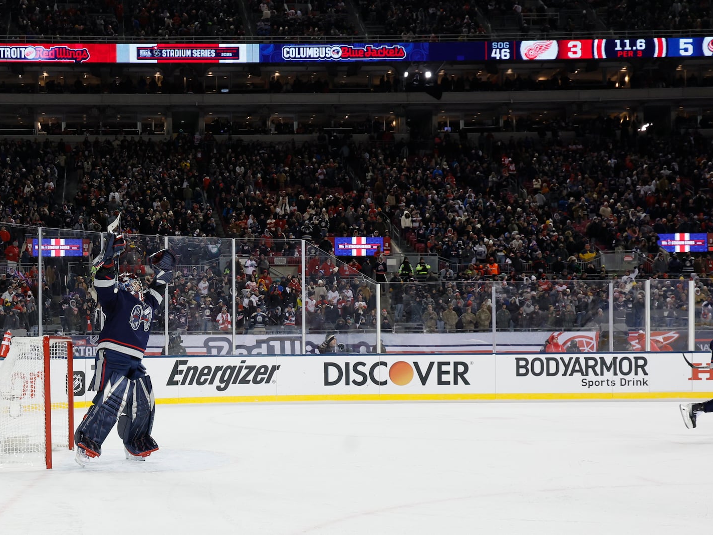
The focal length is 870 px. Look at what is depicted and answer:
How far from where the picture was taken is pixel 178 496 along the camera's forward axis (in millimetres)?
6619

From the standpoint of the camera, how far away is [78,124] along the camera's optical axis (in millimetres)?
35013

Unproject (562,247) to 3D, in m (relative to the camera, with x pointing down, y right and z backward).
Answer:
(-0.52, 5.48, -23.10)

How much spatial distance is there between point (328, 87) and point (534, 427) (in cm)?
2557

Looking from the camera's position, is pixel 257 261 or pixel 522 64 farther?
pixel 522 64

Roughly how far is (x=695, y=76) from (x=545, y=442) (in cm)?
3042

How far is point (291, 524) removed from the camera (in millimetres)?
5712

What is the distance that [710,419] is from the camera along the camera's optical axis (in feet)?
40.4

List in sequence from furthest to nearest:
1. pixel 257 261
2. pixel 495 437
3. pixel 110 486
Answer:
pixel 257 261 → pixel 495 437 → pixel 110 486

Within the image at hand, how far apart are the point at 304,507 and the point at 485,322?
31.6 ft

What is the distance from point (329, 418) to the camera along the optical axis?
12412mm

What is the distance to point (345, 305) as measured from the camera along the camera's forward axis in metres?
15.2

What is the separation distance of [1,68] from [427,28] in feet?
55.9

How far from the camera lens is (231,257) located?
47.7ft

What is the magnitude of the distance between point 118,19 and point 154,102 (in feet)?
12.7

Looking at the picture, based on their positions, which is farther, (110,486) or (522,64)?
(522,64)

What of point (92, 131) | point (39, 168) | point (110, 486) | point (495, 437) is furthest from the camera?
point (92, 131)

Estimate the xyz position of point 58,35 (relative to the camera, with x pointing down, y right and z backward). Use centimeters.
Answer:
(-853, -1096, -3177)

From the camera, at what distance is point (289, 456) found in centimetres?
888

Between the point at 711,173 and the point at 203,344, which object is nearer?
the point at 203,344

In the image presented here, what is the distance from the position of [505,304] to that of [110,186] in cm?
1518

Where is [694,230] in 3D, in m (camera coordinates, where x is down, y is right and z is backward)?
(-1.03, 9.42, -24.23)

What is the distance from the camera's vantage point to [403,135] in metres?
34.3
